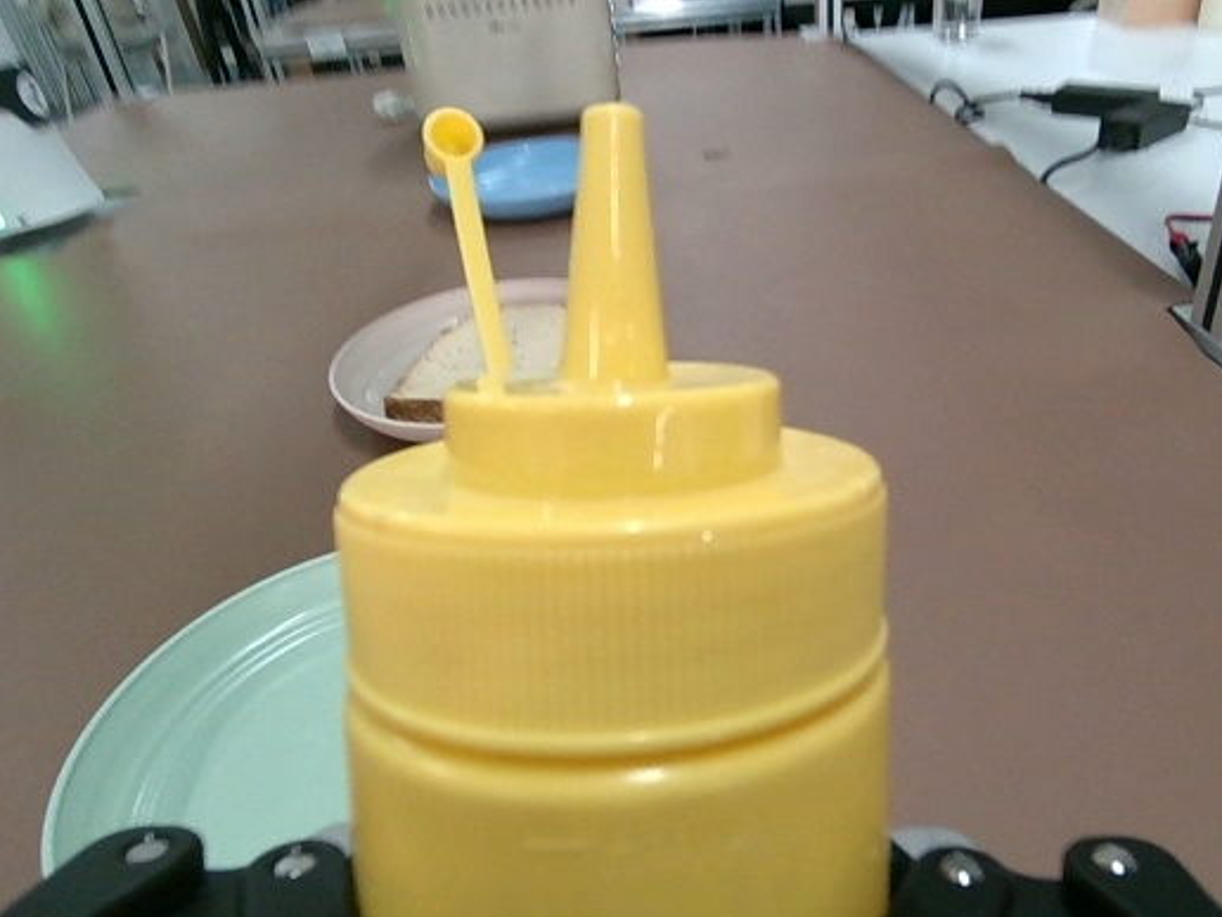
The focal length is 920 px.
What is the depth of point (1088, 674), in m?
0.358
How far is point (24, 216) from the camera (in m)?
0.876
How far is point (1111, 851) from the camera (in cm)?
10.3
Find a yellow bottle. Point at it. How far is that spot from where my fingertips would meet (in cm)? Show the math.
Where the fingertips would meet: at (665, 773), depth ≈ 16.4 cm
Yellow bottle: at (616, 667), depth ≈ 7.6 cm
Forward = object depth - fingertip depth = 7.6 - 16.4 = -8.8 cm
Right of the fingertips ≈ 0.2 cm
Down from the fingertips ≈ -4.1 cm
Total distance = sqrt(forward^2 + right^2 + down^2) = sqrt((-8.8)^2 + 0.2^2 + (-4.1)^2) = 9.7 cm
